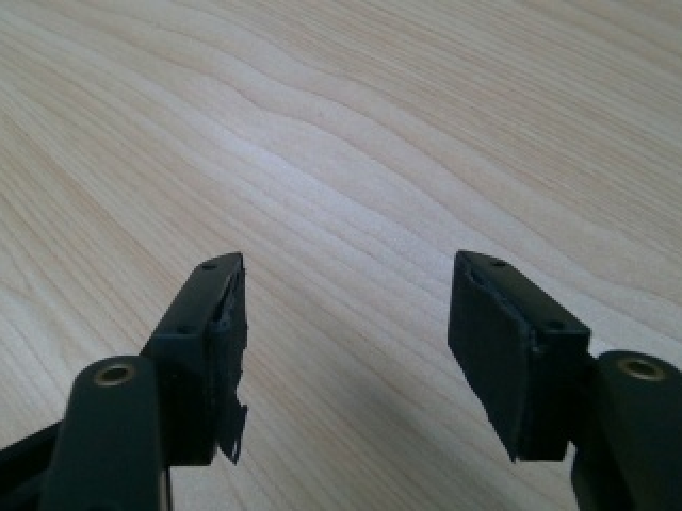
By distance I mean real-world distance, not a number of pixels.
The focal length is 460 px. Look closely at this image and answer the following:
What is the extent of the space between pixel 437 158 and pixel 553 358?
0.11 m

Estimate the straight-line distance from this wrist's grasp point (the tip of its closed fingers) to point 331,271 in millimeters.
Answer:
39

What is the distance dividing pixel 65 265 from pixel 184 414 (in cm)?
11.1

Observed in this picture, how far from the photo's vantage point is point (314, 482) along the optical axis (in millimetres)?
126

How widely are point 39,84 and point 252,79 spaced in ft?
0.30

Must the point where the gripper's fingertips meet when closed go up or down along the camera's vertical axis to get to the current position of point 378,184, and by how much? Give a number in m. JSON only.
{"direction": "up", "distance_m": 0.034}

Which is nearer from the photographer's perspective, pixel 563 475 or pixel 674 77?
pixel 563 475

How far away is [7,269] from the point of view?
152mm

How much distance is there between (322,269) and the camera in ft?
0.50

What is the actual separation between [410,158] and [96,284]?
11.7 cm

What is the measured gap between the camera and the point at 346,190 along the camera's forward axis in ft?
0.54

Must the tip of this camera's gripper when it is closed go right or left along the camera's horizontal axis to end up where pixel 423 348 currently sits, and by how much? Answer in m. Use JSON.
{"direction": "right", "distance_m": 0.023}

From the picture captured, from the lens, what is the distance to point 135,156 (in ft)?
0.56

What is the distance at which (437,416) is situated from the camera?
0.13 metres

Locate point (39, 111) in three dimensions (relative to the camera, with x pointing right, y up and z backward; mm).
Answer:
(-123, 59, -179)

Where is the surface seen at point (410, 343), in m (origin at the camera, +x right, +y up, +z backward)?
(0.021, -0.027, -0.142)

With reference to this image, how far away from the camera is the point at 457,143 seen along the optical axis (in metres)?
0.17

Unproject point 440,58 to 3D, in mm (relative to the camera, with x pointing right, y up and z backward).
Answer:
(39, 79, -189)

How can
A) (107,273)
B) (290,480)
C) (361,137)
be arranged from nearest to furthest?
(290,480)
(107,273)
(361,137)

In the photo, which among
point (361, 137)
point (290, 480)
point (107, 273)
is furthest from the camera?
point (361, 137)

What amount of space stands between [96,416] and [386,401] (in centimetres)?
9.3

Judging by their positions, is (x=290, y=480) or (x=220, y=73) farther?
(x=220, y=73)

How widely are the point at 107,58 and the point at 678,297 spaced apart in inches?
9.01

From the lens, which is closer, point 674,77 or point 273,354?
point 273,354

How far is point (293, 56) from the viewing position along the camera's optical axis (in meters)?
0.19

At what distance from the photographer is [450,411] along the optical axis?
0.439 ft

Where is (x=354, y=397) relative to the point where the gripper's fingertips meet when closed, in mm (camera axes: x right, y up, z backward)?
(3, -33, -23)
